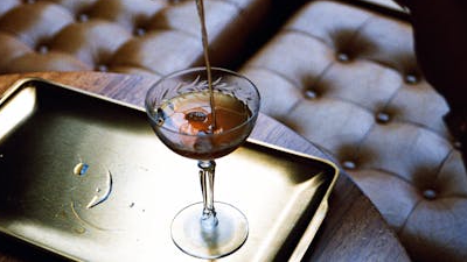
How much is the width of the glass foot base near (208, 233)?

6.5 cm

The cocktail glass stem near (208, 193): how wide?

1.0 cm

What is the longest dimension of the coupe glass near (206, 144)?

15.9 cm

